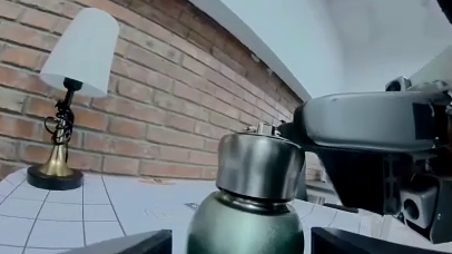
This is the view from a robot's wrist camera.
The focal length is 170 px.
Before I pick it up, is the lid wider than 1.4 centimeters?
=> Yes.
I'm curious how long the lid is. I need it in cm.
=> 4.4 centimeters, roughly.
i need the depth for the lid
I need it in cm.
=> Its depth is about 8.0 centimeters.
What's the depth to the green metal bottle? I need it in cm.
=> It's 7.2 centimeters away.
